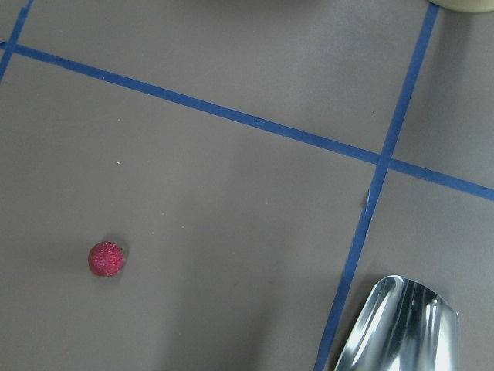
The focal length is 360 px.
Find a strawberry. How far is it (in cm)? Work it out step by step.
Pixel: (106, 258)
Edges: (88, 259), (124, 259)
Size in the image = 124 - 88 = 36 px
Physical size ≈ 3.1 cm
Depth = focal length · physical size / size in the image = 360 · 3.1 / 36 = 31.0 cm
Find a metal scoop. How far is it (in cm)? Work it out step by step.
Pixel: (401, 325)
Edges: (355, 323), (458, 323)
Size in the image = 458 - 355 = 103 px
Physical size ≈ 8.5 cm
Depth = focal length · physical size / size in the image = 360 · 8.5 / 103 = 29.7 cm
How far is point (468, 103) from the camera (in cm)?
32.5
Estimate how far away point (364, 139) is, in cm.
33.1
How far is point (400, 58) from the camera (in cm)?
33.5
